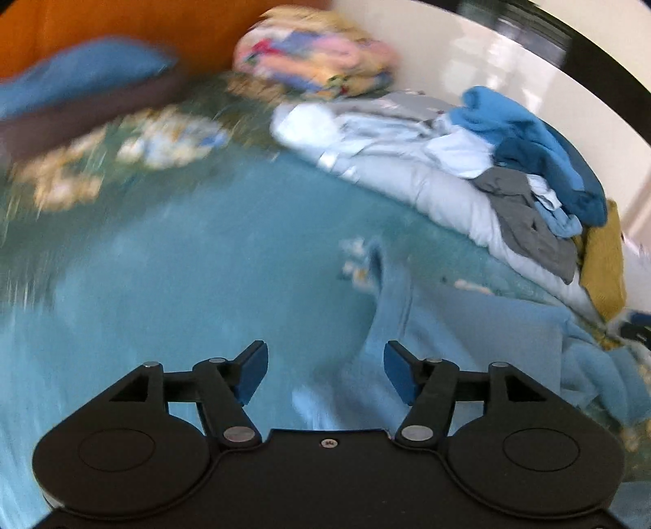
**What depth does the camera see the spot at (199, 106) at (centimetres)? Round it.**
roughly 56 centimetres

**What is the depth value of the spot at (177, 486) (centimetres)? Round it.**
roughly 4 centimetres

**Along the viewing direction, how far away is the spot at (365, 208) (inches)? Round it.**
roughly 16 inches

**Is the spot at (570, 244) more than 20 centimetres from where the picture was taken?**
yes

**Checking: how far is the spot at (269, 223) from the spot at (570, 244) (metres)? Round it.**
roughly 0.45 metres

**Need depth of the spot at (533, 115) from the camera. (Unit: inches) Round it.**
roughly 14 inches

